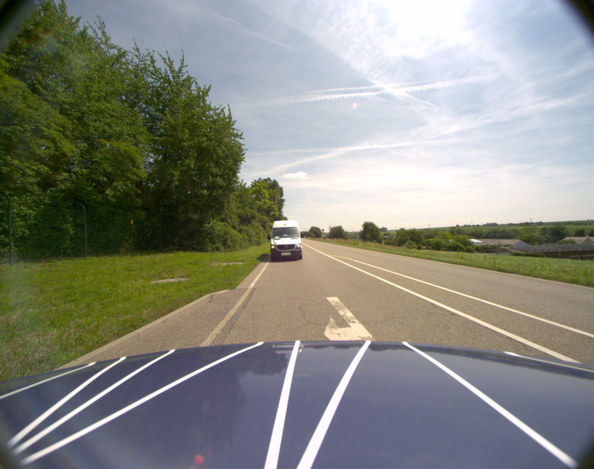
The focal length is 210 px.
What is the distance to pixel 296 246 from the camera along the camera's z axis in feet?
42.6

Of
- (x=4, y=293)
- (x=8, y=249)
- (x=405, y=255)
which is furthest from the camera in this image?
(x=405, y=255)

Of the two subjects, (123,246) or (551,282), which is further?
(123,246)

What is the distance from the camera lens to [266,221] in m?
40.7

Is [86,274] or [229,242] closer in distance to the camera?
[86,274]

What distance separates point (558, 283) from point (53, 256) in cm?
1979

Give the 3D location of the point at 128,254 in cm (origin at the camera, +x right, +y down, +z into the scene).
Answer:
(-935, 94, 1148)

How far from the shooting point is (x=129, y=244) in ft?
44.7

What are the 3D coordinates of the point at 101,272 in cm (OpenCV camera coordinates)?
(-771, 138, 816)

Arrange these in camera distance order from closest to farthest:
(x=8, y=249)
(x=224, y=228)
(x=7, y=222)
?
(x=7, y=222) < (x=8, y=249) < (x=224, y=228)

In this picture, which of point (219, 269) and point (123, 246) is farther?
point (123, 246)

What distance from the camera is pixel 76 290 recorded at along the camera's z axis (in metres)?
6.03

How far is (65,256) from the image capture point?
32.7ft

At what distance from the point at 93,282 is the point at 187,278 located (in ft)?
9.33

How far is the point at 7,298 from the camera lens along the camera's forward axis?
5113 millimetres

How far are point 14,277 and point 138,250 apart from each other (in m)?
8.60

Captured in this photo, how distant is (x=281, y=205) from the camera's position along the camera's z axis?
69.7 metres

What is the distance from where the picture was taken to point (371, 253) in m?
17.1

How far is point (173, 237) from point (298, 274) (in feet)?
52.3

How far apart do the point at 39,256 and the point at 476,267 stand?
19.1 m

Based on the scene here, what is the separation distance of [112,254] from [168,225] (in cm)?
571

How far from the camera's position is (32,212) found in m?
8.44

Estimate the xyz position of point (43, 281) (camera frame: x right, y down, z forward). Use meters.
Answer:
(-7.40, 1.28, 6.07)
